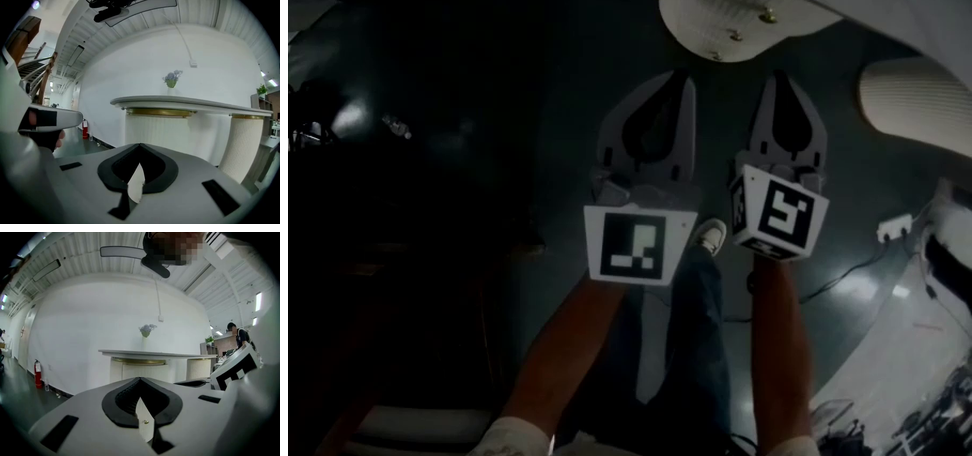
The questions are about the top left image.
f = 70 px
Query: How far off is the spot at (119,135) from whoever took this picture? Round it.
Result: 38 inches
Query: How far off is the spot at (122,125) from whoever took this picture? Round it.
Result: 38 inches
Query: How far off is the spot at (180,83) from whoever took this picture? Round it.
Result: 26 inches
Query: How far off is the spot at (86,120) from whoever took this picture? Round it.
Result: 57 inches
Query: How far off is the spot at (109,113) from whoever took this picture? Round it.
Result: 42 inches
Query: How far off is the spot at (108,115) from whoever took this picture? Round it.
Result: 43 inches
